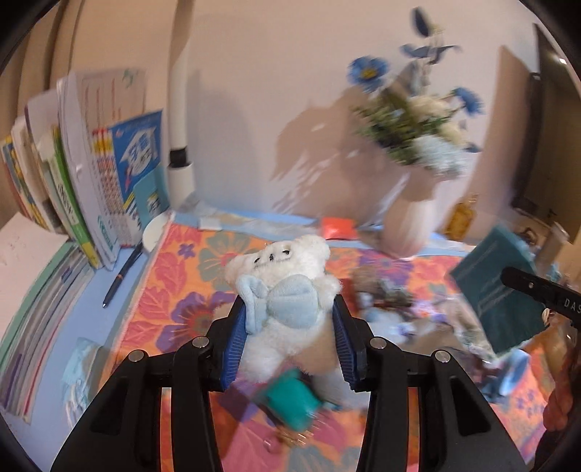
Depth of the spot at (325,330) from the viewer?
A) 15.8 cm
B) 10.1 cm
B)
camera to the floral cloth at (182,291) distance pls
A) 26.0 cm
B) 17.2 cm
A)
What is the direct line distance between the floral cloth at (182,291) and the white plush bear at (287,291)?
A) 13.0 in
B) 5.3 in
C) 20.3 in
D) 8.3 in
D)
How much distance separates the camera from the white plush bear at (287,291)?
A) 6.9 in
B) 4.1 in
B)
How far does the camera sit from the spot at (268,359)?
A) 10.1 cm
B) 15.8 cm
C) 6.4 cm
A)
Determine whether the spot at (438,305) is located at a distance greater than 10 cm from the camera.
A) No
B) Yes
B)
